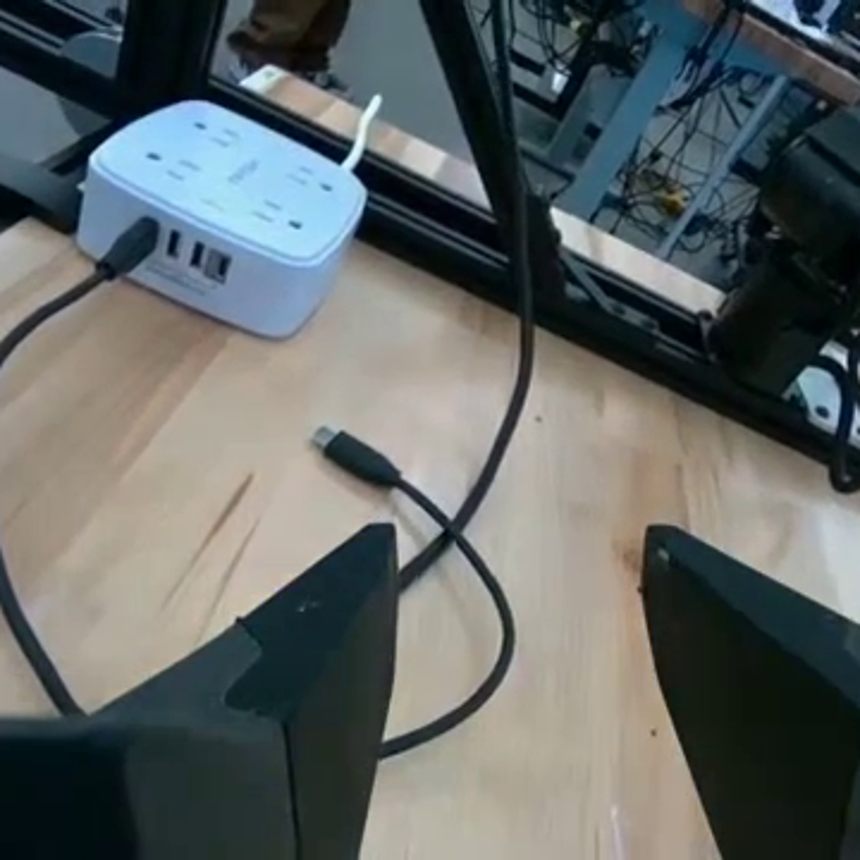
Best lateral move for the gripper to line up with the small connector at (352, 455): left.
Looking at the gripper, you'd find the white charger block at (252, 201) off to the left in this shot.
Sliding the small connector over to the white charger block at (252, 201) would move it in the image in this vertical direction: up.
